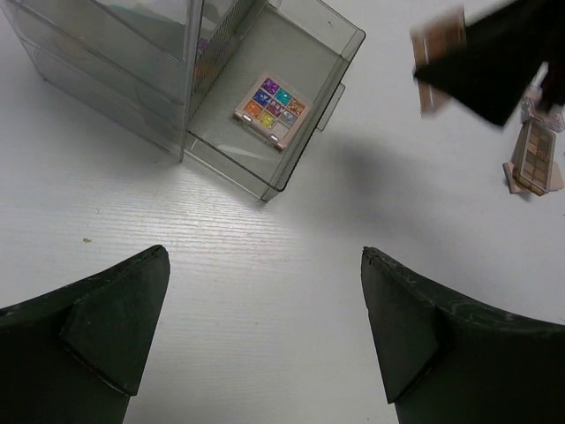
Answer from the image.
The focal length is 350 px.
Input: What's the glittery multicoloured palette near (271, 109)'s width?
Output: 6.9 cm
